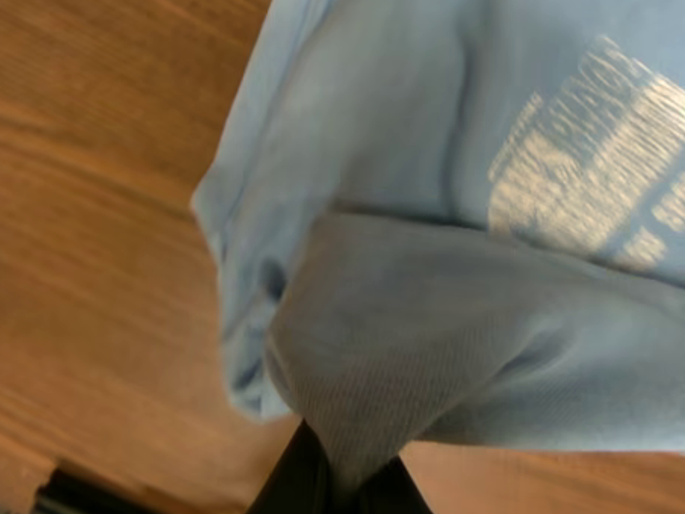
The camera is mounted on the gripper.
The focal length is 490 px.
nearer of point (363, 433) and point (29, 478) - Point (363, 433)
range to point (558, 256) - 0.195 meters
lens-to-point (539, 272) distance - 0.189 meters
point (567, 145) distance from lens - 0.183 meters
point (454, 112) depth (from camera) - 0.186 meters
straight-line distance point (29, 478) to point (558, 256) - 0.330 meters
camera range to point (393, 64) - 0.182 meters
